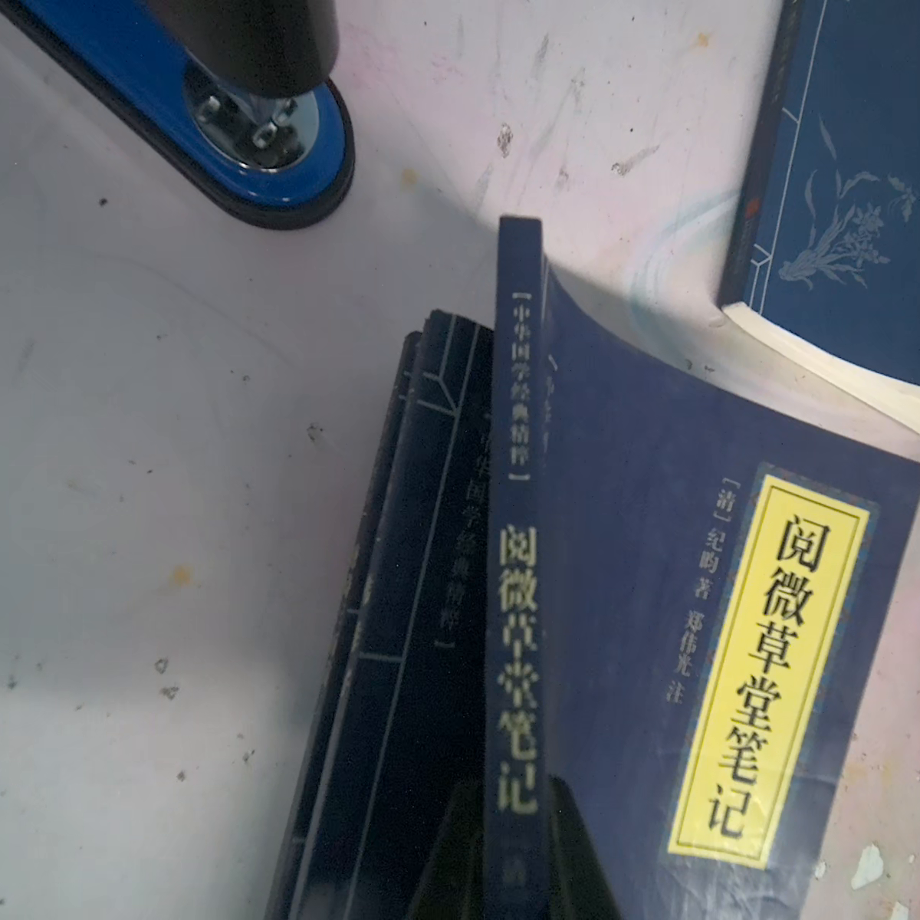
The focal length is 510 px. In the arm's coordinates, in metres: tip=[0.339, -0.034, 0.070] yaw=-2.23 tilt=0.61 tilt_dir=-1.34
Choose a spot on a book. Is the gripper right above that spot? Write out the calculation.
Book: at (665, 559)
Where the gripper would land: (481, 748)
Offset right in the picture ≈ 0.042 m
Offset up in the picture ≈ 0.035 m
Picture right, in the arm's axes = (cos(yaw), sin(yaw)) = (cos(-2.23), sin(-2.23)) = (-0.612, -0.790)
Picture up, in the arm's axes = (-sin(yaw), cos(yaw)) = (0.790, -0.612)
Move = offset right × picture right + offset up × picture up = 0.042 × (-0.612, -0.790) + 0.035 × (0.790, -0.612) = (0.002, -0.055) m
Goal = tip + move = (0.339, -0.034) + (0.002, -0.055) = (0.341, -0.089) m
Distance to move = √(0.002² + (-0.055)²) = 0.055 m
Lined up (within 0.02 m)? 0.055 ≥ 0.02, so no
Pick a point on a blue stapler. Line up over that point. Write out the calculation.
Blue stapler: at (233, 119)
Where the gripper would land: (481, 748)
Offset right in the picture ≈ -0.048 m
Offset up in the picture ≈ 0.129 m
Picture right, in the arm's axes = (cos(yaw), sin(yaw)) = (cos(-2.23), sin(-2.23)) = (-0.612, -0.790)
Picture up, in the arm's axes = (-sin(yaw), cos(yaw)) = (0.790, -0.612)
Move = offset right × picture right + offset up × picture up = -0.048 × (-0.612, -0.790) + 0.129 × (0.790, -0.612) = (0.131, -0.041) m
Goal = tip + move = (0.339, -0.034) + (0.131, -0.041) = (0.470, -0.075) m
Distance to move = √(0.131² + (-0.041)²) = 0.137 m
Lined up before the move (within 0.02 m)? 0.137 ≥ 0.02, so no
